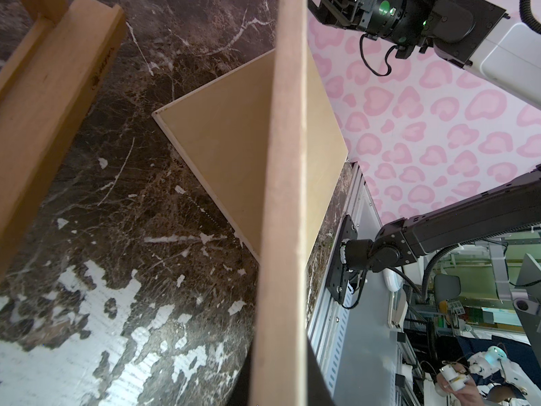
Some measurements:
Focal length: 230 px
If I'm looking through this camera, how far away is pixel (531, 70)?
Answer: 0.264 m.
Depth reading at pixel (135, 326)?
Answer: 0.196 m.
Estimate the camera's range to pixel (142, 307).
Answer: 0.201 m.
How far does pixel (187, 251) sit from pixel (149, 235)?
Answer: 0.040 m.
which is nearer, pixel (12, 81) or pixel (387, 128)
Answer: Pixel (12, 81).
Determine the distance from pixel (12, 81) to pixel (387, 128).
Answer: 0.699 m.
i need the depth for pixel (149, 235)
Answer: 0.214 m.
How distant is pixel (531, 70) from pixel (142, 307)?
Answer: 0.492 m.
